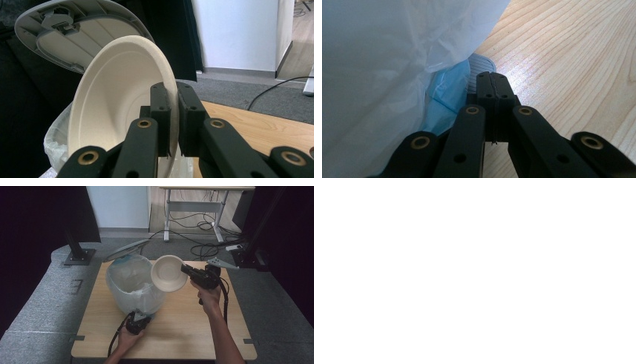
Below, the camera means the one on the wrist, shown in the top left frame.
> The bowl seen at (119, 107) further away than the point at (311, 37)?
no
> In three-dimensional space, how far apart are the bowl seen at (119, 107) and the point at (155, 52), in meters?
Approximately 0.104 m.
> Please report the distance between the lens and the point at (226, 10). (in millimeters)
I'd estimate 1546 mm.
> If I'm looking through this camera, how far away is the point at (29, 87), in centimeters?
Its depth is about 101.1 cm.
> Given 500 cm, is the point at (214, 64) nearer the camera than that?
yes
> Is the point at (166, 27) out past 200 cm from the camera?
no
